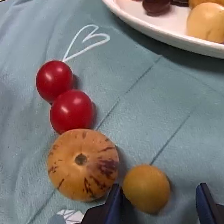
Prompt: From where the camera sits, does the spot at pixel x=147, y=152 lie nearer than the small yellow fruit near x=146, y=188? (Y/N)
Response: N

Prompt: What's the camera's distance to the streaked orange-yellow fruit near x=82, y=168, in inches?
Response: Around 4.1 inches

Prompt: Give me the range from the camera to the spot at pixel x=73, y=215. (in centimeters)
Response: Around 12.1 centimeters

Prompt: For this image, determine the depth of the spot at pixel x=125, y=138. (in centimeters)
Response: Around 13.8 centimeters

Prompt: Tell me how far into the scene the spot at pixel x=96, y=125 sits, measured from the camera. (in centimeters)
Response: Around 14.6 centimeters

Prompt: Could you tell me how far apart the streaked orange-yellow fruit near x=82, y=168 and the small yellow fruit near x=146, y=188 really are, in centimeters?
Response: Around 3.5 centimeters

